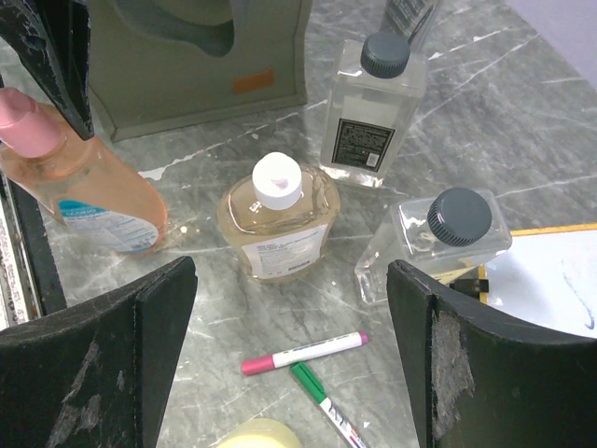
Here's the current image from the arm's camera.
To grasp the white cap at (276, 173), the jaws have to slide left.
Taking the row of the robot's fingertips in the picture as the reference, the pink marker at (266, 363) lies below it.
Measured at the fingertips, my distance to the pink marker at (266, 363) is 0.23 m.
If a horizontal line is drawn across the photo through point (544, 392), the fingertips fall above it.
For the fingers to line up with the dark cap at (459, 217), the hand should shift 0.10 m to the right.
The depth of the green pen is 0.34 m.
